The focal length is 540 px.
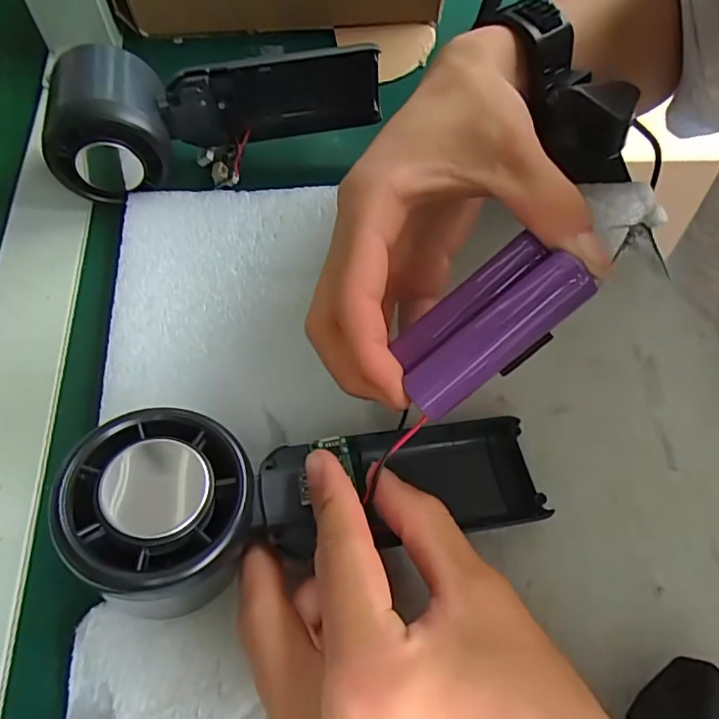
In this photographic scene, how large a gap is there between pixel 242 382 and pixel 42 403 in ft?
0.285

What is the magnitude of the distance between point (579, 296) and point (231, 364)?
14.5 cm

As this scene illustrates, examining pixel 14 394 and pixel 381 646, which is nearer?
pixel 381 646

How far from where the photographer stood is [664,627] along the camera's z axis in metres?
0.198

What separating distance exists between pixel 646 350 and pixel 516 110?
12.8 centimetres

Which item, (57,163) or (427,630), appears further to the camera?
(57,163)

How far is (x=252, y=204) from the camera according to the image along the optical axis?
27.4 centimetres

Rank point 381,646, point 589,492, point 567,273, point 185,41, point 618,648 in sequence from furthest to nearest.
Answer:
point 185,41 → point 589,492 → point 618,648 → point 567,273 → point 381,646

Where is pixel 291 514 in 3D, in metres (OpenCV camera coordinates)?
(-0.023, 0.053, 0.183)

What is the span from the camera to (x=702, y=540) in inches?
8.23

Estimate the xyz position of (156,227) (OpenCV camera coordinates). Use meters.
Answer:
(-0.099, -0.065, 0.264)

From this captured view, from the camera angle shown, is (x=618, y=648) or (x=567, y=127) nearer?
(x=618, y=648)

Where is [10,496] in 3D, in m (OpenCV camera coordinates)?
(-0.141, 0.055, 0.217)

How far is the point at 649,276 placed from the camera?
0.875 feet

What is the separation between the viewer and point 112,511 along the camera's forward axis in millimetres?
150

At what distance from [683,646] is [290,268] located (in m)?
0.222

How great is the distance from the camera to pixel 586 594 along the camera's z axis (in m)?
0.204

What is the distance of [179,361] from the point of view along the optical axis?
0.773 ft

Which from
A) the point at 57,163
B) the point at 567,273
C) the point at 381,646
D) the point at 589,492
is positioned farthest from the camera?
the point at 57,163

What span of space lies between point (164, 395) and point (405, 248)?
0.386 ft

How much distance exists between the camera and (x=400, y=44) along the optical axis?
1.138 feet

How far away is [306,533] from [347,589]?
0.145 ft

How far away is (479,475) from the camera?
21.3cm
